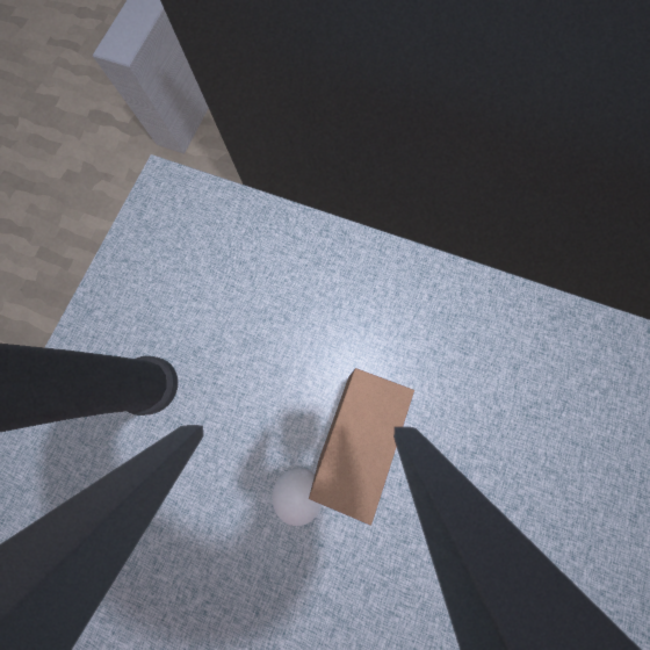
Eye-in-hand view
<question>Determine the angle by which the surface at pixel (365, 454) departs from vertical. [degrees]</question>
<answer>90</answer>
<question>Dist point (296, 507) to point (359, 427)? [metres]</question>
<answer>0.18</answer>
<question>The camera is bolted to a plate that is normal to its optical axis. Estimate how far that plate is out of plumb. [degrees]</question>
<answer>78</answer>
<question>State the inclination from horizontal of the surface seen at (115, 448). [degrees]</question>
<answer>0</answer>
